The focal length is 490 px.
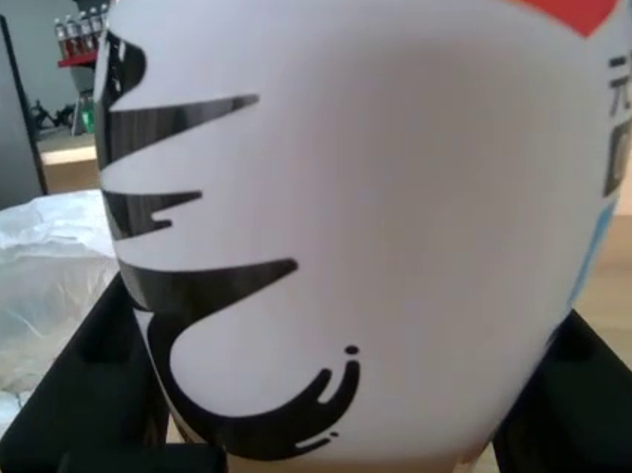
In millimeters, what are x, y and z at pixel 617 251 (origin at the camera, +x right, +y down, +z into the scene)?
(282, 14, 482)

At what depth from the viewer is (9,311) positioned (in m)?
0.535

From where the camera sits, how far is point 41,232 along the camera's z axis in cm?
52.6

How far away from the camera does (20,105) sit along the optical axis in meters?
0.668

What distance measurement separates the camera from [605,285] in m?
0.440

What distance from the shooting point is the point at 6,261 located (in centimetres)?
51.3

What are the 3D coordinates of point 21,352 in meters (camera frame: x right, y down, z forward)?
(-0.317, 0.126, 0.514)

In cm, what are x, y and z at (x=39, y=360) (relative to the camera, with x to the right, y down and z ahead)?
(-28.9, 13.0, 50.1)

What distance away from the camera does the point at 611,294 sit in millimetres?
428

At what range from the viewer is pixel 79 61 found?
2.171 m

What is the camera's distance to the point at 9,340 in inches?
20.69

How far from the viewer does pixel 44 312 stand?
548mm

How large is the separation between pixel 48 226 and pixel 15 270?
0.060 metres
